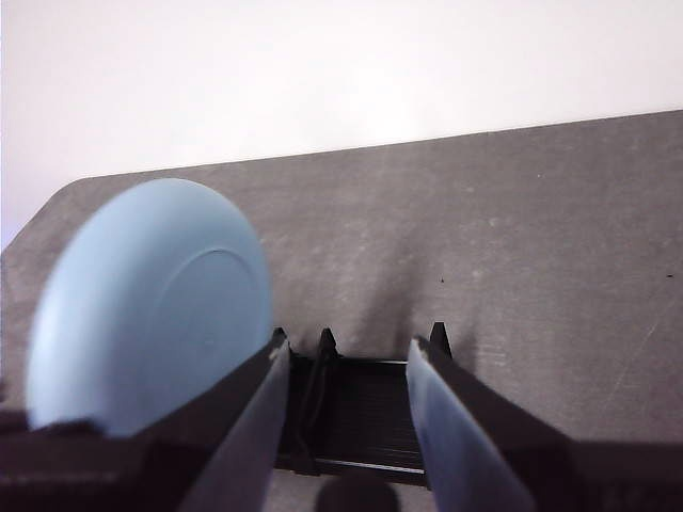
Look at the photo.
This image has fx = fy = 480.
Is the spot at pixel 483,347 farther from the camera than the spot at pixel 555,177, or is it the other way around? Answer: the spot at pixel 555,177
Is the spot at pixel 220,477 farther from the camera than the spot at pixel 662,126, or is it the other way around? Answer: the spot at pixel 662,126
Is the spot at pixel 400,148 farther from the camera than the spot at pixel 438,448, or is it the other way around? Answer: the spot at pixel 400,148
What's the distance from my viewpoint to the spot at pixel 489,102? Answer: 704 mm
